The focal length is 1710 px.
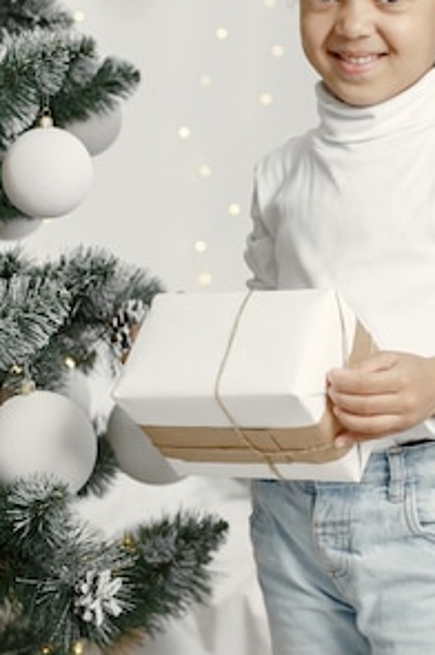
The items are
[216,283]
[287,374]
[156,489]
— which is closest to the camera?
[287,374]

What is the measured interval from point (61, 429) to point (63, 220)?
109cm

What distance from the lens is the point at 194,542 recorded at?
1.69 m

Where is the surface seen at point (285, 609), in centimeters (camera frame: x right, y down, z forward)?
(6, 25, 152)

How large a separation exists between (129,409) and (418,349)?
0.85 feet

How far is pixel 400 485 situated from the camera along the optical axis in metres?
1.44

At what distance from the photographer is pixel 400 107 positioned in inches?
58.2

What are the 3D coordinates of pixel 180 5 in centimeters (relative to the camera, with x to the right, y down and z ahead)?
(-6, -54, 284)

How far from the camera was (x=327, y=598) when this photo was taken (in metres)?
1.50

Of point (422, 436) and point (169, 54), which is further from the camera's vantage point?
point (169, 54)

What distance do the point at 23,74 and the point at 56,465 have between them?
36 cm

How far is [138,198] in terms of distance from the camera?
2.78 meters

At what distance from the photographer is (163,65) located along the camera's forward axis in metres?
2.81

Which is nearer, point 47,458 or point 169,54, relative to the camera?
point 47,458

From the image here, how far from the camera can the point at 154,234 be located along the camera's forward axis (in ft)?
9.21

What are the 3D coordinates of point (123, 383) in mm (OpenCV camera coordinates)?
(-74, 43, 1347)

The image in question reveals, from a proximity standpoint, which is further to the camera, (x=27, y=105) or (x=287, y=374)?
(x=27, y=105)

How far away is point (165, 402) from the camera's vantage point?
1326 mm

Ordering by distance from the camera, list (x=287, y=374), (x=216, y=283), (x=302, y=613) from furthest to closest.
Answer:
(x=216, y=283), (x=302, y=613), (x=287, y=374)

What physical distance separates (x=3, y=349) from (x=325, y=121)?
0.35m

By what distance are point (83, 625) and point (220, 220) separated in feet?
4.51

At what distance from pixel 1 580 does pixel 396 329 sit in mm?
469

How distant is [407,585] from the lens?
1.44 meters
